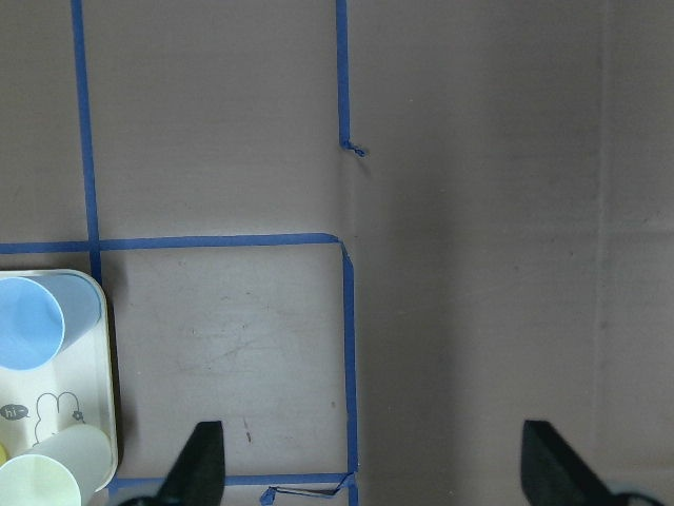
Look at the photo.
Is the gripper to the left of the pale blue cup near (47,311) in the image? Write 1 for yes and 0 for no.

0

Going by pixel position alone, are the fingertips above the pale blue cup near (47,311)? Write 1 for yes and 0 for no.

0

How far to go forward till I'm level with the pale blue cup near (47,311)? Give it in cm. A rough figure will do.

30 cm

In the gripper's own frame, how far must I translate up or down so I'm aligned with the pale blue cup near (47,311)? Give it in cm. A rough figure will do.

down by 3 cm

